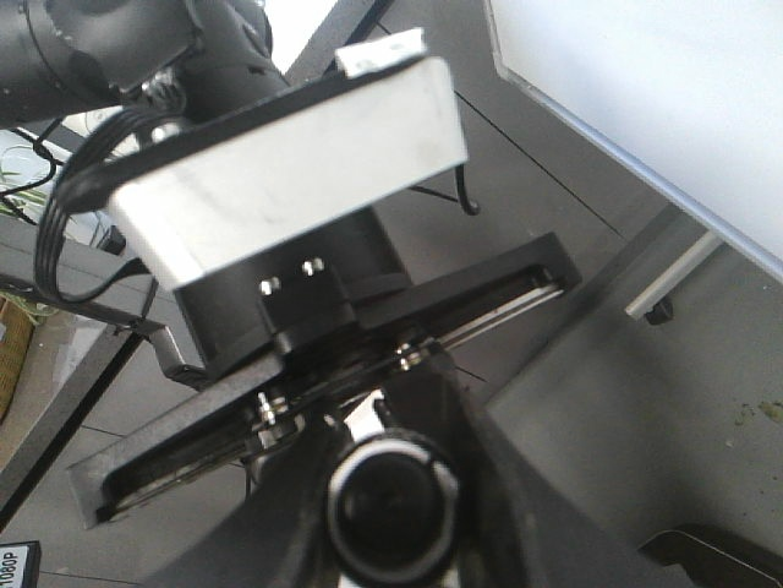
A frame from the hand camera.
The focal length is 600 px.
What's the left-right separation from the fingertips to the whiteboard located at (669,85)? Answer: 19.1 centimeters to the right
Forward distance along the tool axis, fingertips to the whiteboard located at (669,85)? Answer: 34.8 centimeters
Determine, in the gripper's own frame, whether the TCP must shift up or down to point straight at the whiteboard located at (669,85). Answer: up
